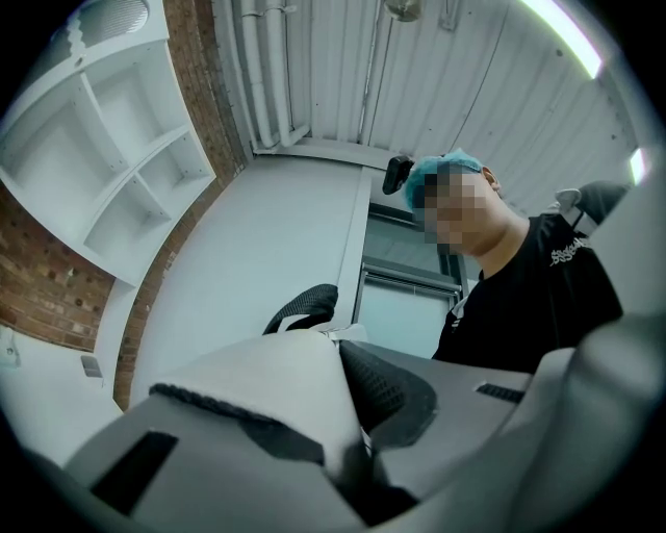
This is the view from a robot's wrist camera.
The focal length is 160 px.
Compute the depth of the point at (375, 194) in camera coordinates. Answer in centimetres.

137.4

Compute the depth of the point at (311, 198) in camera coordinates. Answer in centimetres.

106.9

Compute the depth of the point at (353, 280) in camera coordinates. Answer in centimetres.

78.0

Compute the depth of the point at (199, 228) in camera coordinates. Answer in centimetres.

88.5

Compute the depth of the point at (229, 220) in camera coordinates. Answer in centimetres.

93.0

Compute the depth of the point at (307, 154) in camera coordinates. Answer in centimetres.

127.4

